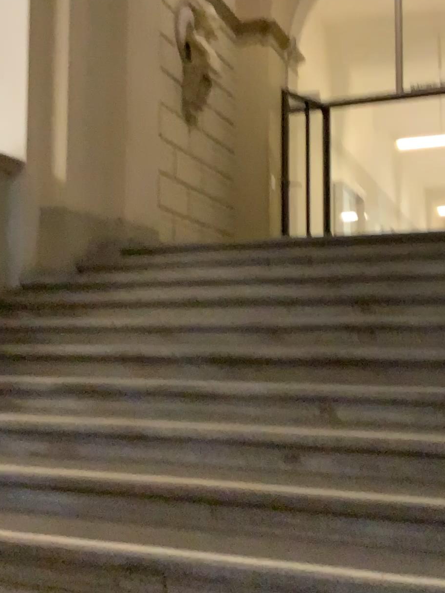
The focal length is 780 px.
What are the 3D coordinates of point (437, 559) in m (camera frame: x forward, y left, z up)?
(2.20, -0.60, -0.73)

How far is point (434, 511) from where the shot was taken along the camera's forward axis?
2.40 m

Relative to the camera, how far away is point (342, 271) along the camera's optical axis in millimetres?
4347

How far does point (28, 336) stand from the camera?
13.9ft

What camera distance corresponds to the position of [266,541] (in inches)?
94.4

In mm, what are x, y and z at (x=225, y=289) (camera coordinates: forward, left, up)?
(4422, -19, 40)

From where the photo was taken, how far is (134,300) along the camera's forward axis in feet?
14.9

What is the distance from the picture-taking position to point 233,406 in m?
3.27

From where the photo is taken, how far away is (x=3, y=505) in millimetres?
2771

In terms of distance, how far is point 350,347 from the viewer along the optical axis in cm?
354

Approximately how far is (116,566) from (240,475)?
1.81ft

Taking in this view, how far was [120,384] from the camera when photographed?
357 cm

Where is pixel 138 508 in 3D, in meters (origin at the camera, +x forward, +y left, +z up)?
(2.68, 0.29, -0.72)
